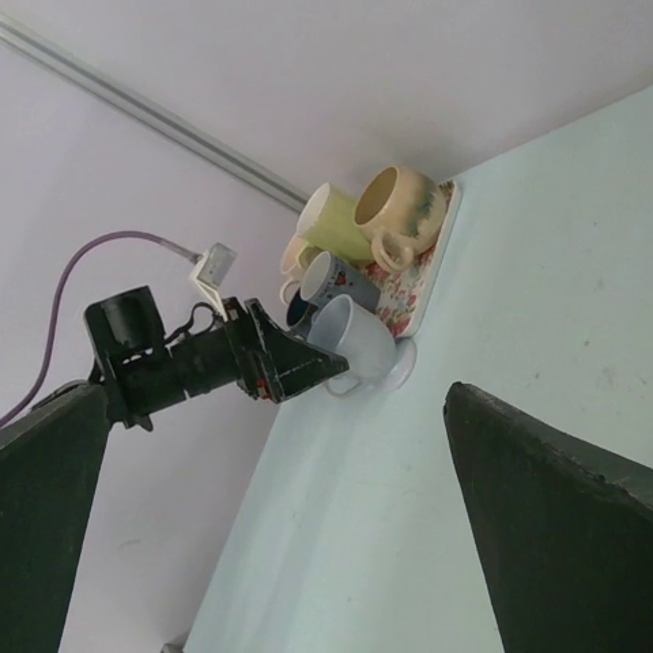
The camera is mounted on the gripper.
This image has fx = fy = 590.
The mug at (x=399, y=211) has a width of 10.1 centimeters.
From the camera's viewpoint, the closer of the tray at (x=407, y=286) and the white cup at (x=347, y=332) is the white cup.
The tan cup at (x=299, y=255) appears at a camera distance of 81.2 centimeters.
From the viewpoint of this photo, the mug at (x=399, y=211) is 66.5 centimeters away.
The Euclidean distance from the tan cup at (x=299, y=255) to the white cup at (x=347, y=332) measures 23.0 centimeters.
